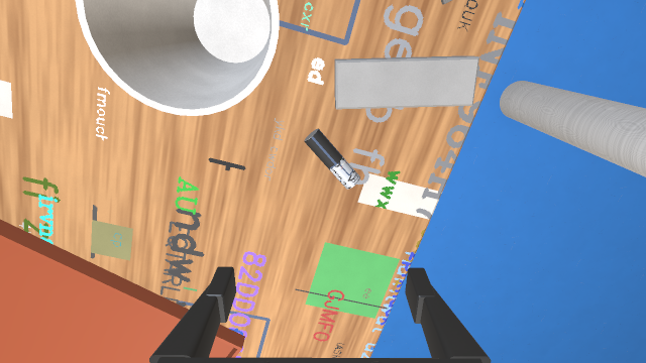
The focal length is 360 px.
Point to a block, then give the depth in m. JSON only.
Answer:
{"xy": [405, 82], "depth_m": 0.244}

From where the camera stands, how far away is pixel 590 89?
865mm

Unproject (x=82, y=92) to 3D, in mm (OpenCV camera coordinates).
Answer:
(-171, -63, 257)

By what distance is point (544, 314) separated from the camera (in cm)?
112.5

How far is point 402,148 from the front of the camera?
27.8cm

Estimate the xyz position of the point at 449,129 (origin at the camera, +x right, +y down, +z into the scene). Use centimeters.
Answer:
(9.5, -3.9, 27.3)

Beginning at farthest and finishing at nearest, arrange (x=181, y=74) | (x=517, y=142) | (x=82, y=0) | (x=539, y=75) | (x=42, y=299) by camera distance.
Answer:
(x=517, y=142) > (x=539, y=75) > (x=42, y=299) > (x=181, y=74) > (x=82, y=0)

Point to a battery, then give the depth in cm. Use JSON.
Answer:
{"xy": [332, 158], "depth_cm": 26.5}

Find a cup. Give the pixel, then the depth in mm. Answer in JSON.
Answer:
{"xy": [183, 49], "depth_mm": 216}

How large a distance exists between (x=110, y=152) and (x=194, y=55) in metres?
0.111

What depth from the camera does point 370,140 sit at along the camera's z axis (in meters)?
0.275

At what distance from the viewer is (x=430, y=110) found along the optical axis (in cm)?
26.8

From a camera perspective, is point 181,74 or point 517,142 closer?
point 181,74

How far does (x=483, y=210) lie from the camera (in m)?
0.983

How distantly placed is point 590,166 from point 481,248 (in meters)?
0.345

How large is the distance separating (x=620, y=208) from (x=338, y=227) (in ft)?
3.451

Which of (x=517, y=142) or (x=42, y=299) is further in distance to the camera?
(x=517, y=142)

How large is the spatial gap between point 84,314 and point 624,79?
1.128 meters

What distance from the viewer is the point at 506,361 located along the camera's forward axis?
1199mm

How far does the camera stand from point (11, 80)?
9.97 inches
